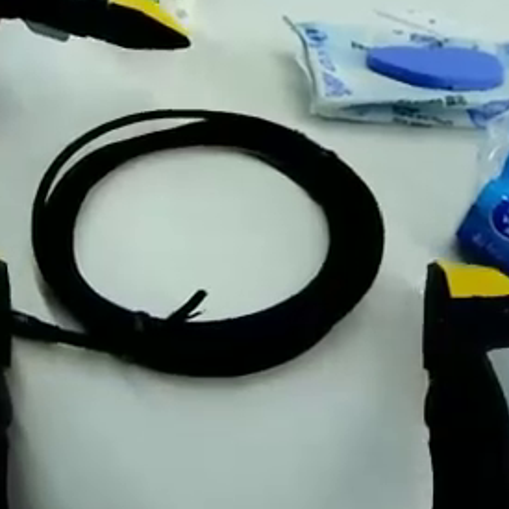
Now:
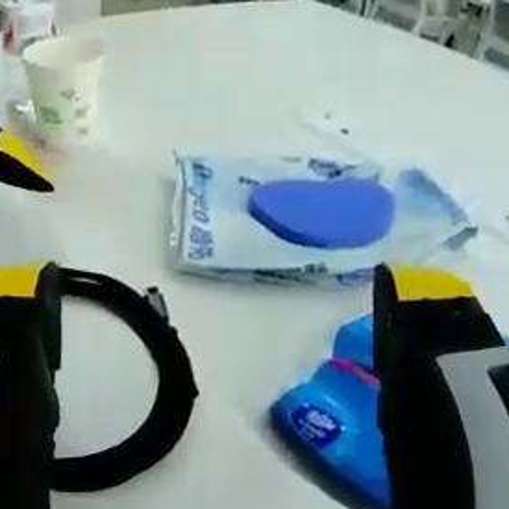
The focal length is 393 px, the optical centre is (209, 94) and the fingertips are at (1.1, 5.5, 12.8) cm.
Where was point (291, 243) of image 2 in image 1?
[419, 87]
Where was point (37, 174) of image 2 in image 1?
[168, 27]
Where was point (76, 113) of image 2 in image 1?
out of view
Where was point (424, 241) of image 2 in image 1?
out of view
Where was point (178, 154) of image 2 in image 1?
[290, 21]
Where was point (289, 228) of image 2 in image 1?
[415, 72]
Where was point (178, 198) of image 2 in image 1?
[301, 54]
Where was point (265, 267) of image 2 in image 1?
[405, 100]
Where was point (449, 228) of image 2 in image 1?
out of view
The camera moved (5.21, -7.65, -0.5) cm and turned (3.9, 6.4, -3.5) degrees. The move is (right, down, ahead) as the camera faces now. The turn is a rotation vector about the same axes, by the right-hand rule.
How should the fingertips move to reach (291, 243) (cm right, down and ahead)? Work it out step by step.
Same point in image 1: (419, 87)
Lens distortion: too large to triangulate
Depth: about 23.0 cm
Right of the camera: about 5.1 cm
Down from the camera: about 9.3 cm
Offset = (right, down, depth) - fingertips = (5.1, 9.3, 23.0) - (1.1, 5.5, 12.8) = (4.0, 3.8, 10.2) cm
Between the fingers? no
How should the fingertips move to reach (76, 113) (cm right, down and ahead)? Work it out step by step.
Same point in image 1: out of view, so can't triangulate
Depth: about 30.0 cm
Right of the camera: about -10.6 cm
Down from the camera: about 1.5 cm
Offset = (right, down, depth) - fingertips = (-10.6, 1.5, 30.0) - (1.1, 5.5, 12.8) = (-11.7, -4.0, 17.2) cm
Between the fingers? no
